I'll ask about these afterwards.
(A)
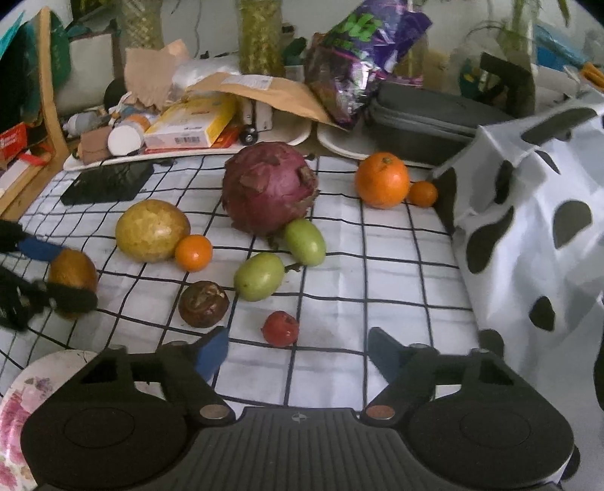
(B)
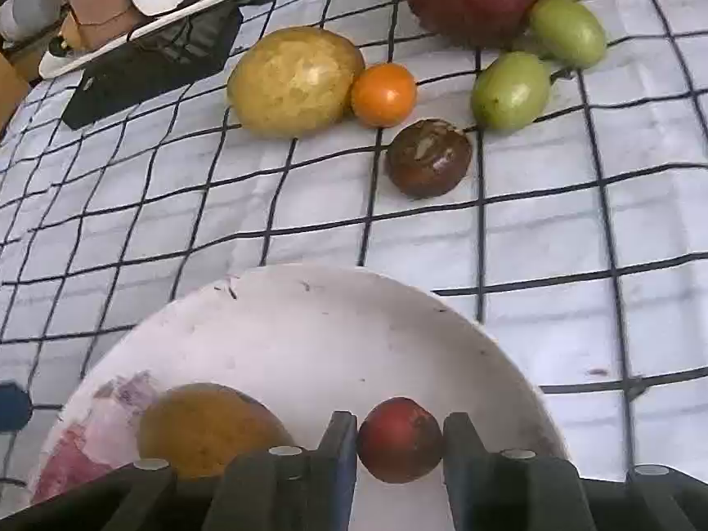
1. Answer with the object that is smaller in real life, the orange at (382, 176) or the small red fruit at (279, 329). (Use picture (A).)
The small red fruit.
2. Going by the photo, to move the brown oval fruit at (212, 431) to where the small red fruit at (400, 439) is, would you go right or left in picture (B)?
Right.
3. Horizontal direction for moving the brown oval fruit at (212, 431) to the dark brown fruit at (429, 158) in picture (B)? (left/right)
Right.
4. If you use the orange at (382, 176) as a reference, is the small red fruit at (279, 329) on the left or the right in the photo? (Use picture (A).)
Left.
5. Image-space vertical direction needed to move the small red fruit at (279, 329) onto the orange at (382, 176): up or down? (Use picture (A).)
Up.
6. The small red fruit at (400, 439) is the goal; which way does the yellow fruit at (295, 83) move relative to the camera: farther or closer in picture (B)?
Closer.
